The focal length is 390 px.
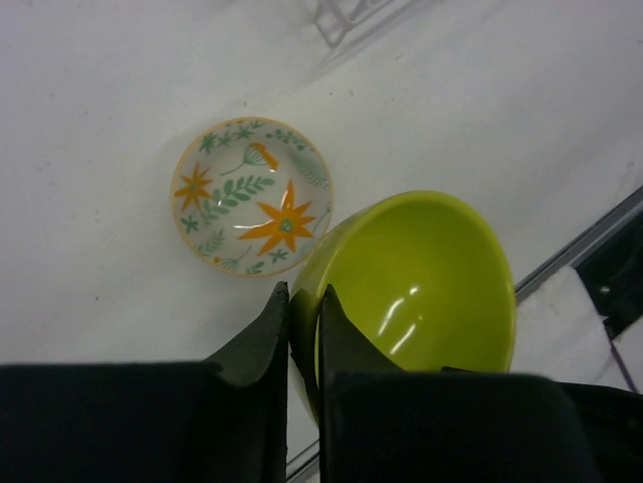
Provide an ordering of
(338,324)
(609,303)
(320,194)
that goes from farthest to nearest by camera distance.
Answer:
(609,303) → (320,194) → (338,324)

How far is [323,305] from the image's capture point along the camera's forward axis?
0.12m

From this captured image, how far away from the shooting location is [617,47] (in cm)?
44.8

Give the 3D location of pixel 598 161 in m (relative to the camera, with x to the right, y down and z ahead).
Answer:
(0.316, -0.097, 0.453)

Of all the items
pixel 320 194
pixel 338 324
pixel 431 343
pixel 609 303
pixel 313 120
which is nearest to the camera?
pixel 338 324

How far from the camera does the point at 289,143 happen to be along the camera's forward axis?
1.011ft

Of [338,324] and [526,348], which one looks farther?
[526,348]

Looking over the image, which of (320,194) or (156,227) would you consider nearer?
(320,194)

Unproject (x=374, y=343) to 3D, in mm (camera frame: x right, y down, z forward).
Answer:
(10, 22, 89)

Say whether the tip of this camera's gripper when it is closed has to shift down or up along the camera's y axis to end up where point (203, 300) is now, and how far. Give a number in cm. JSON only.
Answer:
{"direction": "down", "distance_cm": 2.6}

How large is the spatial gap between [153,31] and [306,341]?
328mm

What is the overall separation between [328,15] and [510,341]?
1.087 feet

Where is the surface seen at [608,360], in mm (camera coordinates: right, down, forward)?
(341, 141, 471)

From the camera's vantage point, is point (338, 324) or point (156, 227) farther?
point (156, 227)

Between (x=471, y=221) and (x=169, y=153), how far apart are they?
0.28 meters

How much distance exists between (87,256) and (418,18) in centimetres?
38.1

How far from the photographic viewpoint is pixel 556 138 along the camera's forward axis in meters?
0.44

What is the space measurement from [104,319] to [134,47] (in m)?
0.23

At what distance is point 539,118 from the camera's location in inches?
16.90

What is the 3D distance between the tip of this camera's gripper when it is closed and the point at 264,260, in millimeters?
177

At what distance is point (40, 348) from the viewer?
12.90 inches

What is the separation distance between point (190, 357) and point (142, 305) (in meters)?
0.30

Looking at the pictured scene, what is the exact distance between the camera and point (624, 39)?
1.474ft

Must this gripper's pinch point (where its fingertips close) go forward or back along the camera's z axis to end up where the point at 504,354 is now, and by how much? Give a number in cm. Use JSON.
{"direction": "forward", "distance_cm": 2.5}

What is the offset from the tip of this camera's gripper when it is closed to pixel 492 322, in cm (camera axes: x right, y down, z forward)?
(8.4, 1.1, 3.1)

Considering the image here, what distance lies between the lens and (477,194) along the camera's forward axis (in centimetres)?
41.7

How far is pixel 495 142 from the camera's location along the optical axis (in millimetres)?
418
